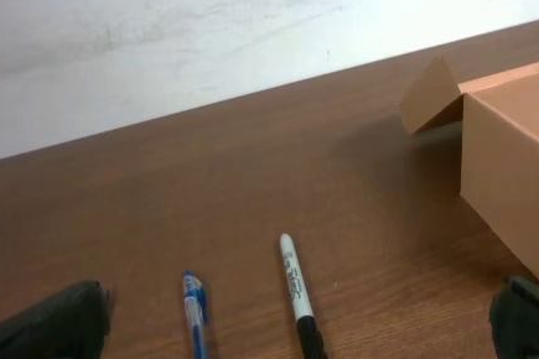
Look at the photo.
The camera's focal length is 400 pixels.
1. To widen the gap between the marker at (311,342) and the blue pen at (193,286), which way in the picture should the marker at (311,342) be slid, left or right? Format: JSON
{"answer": "right"}
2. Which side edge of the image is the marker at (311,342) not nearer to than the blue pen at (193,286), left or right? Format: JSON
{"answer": "left"}
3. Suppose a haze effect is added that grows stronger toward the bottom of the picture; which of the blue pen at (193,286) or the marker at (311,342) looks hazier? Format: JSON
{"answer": "the marker"}
